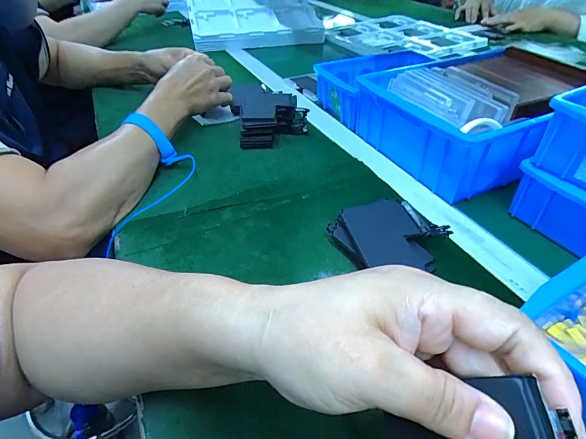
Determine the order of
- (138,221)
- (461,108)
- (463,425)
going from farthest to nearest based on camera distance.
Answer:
(461,108) > (138,221) > (463,425)

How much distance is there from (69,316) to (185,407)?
0.09m

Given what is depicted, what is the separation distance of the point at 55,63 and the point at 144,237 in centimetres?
51.9

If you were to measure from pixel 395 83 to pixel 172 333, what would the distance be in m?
0.44

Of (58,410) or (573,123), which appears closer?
(573,123)

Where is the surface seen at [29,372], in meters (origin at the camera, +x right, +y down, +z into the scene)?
(-0.168, 0.098, 0.228)

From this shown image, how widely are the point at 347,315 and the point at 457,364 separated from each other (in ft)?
0.17

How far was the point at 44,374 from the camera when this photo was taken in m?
0.22

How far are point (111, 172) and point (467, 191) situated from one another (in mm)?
379

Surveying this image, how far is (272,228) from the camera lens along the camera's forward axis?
1.205 feet

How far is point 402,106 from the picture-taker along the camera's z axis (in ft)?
1.32

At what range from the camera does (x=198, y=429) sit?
223 millimetres

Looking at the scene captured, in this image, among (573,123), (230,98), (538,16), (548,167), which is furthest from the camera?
(538,16)

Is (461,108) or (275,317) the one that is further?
(461,108)

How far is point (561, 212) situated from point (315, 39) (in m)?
0.79

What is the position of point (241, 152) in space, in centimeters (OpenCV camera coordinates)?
(-7.2, -9.3, 49.6)

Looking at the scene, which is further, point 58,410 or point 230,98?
point 58,410

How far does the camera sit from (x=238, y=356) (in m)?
0.15

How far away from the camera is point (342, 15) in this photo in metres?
1.36

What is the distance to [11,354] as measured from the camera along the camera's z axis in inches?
8.91

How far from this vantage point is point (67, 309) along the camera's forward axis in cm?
21.2

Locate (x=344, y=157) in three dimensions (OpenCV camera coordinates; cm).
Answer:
(6.9, -8.3, 47.6)

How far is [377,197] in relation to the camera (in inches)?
15.18
